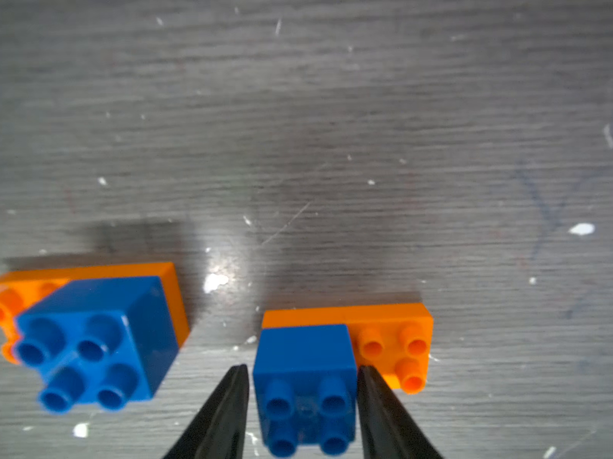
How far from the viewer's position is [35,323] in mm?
72

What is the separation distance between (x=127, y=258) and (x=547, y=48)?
0.147 m

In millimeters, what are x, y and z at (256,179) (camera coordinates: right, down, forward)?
(-16, -15, 85)

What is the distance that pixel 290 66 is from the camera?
7.4 centimetres

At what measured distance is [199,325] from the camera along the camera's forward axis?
4.09 inches

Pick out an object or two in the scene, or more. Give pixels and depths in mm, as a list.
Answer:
- orange plate [390, 341]: 93 mm

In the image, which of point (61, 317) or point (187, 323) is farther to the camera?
point (187, 323)

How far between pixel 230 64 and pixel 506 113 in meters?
0.083

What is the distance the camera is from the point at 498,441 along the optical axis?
0.395 feet

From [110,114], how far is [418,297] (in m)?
0.119

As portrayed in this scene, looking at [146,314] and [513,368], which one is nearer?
[146,314]

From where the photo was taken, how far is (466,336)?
10.2 centimetres

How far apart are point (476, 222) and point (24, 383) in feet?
0.651

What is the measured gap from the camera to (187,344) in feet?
0.352

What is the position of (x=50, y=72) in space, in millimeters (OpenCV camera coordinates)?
(-75, -43, 77)

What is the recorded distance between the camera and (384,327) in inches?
3.62

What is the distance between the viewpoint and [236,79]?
3.00 inches

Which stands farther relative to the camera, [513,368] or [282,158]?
[513,368]
